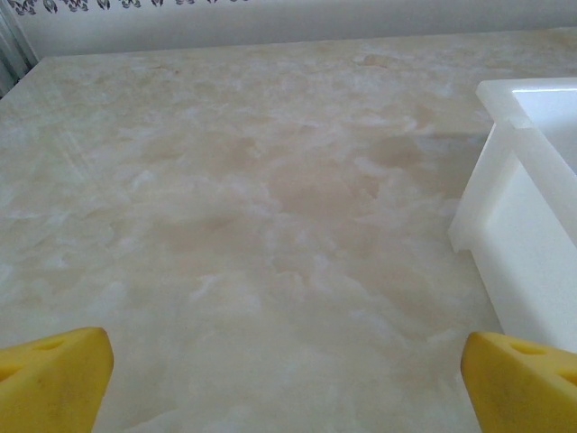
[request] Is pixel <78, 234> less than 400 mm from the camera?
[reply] Yes.
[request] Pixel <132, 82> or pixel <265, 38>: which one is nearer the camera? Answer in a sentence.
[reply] Pretty sure it's pixel <132, 82>.
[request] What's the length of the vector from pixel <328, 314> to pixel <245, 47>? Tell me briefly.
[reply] Somewhere around 323 mm.
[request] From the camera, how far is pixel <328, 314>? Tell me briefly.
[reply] 171 mm from the camera.
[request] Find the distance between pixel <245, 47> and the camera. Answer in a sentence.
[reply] That's 385 mm.
